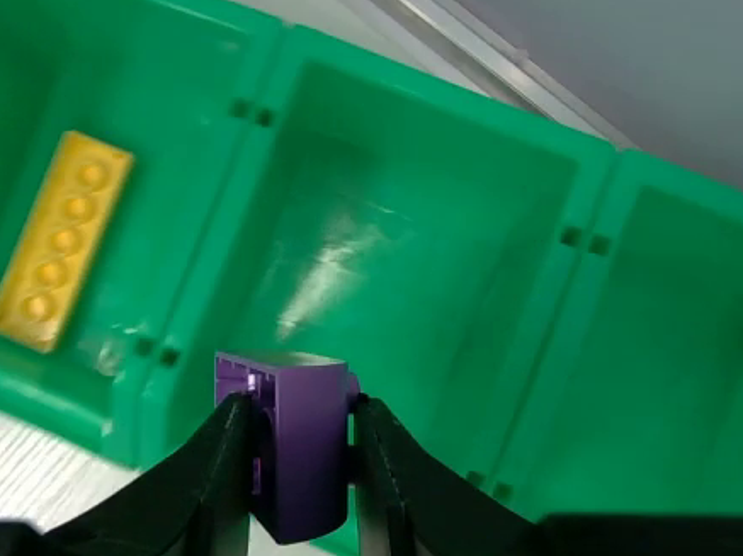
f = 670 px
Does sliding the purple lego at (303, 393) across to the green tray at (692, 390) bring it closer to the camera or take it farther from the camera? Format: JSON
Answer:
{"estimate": "farther"}
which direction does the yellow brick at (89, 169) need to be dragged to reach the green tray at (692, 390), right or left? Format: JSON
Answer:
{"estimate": "right"}
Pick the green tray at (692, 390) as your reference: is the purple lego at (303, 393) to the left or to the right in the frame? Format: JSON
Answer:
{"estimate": "left"}
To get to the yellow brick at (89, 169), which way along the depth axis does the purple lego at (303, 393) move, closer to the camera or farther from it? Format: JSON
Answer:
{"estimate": "farther"}
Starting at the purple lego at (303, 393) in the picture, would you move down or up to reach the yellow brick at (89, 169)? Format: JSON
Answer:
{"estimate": "up"}
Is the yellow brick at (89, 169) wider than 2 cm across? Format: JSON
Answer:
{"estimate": true}
